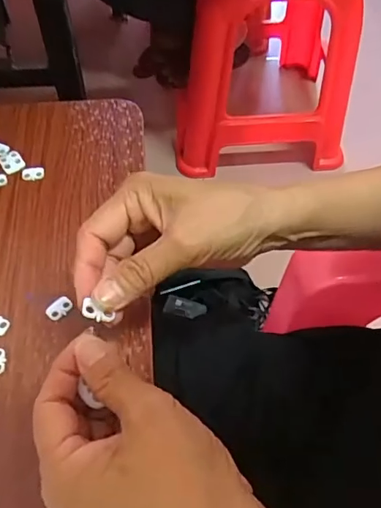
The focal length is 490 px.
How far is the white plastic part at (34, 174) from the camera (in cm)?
43.6
